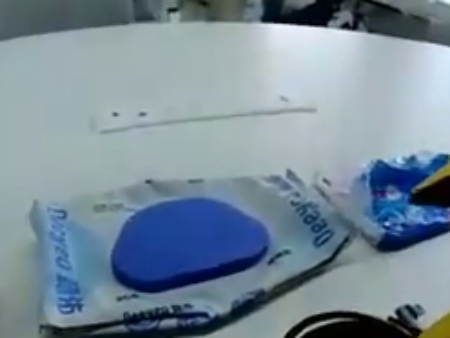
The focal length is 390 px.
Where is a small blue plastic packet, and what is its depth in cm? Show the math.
Location: (372, 198)
Edge pixels: (379, 158), (404, 245)
Apparent size = √((404 - 379)² + (245 - 158)²) = 91 px
Physical size ≈ 7.7 cm
Distance from the camera = focal length × physical size / apparent size = 390 × 7.7 / 91 = 33.0 cm
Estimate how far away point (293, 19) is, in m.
2.39
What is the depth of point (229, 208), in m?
0.29
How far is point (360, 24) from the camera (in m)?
2.67
